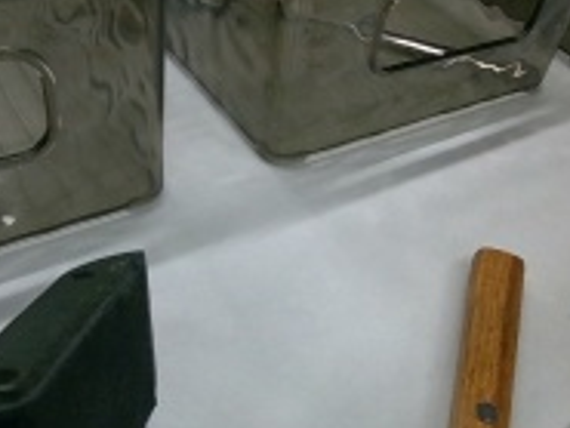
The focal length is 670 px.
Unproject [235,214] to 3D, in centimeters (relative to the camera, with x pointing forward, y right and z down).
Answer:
(21.9, -1.5, 0.0)

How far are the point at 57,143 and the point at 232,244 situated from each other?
5.9 cm

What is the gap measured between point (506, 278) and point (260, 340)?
0.076 metres

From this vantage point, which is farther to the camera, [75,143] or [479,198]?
[479,198]

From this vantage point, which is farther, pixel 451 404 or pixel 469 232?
pixel 469 232

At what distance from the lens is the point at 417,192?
0.238 m

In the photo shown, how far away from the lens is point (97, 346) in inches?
3.01

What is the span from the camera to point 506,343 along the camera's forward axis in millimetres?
179

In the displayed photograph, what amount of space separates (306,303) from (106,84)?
0.266 feet

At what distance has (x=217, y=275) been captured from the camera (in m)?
0.199

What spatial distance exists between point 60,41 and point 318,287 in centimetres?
9.6

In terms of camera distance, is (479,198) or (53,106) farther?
(479,198)

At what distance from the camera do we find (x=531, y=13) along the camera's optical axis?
265mm

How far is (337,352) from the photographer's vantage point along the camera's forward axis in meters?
0.183

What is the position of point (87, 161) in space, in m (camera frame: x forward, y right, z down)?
(0.192, -0.054, -0.014)

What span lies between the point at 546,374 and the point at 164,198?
0.130 m

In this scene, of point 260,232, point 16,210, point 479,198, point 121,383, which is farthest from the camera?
point 479,198

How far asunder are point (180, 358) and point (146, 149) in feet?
0.210

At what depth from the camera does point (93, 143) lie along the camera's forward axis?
189mm

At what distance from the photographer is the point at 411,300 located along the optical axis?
0.201 metres

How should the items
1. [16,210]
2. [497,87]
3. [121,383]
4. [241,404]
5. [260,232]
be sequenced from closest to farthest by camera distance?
[121,383] < [241,404] < [16,210] < [260,232] < [497,87]

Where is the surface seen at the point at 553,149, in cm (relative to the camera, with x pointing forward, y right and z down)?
(26.9, 11.1, -2.7)

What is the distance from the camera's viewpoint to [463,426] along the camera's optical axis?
0.521ft
